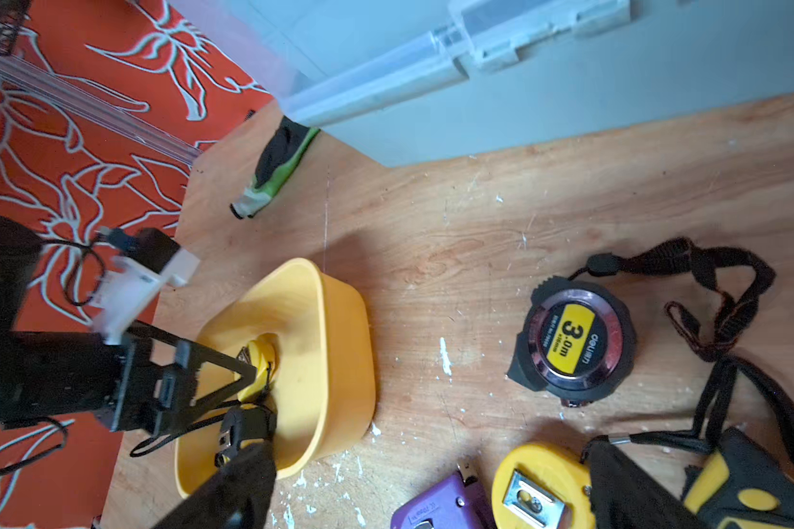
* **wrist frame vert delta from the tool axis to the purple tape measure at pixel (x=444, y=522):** Down by 121 mm
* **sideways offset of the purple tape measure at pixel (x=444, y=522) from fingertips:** Right by 4 mm
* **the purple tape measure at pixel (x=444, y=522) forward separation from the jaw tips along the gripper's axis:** 51 mm
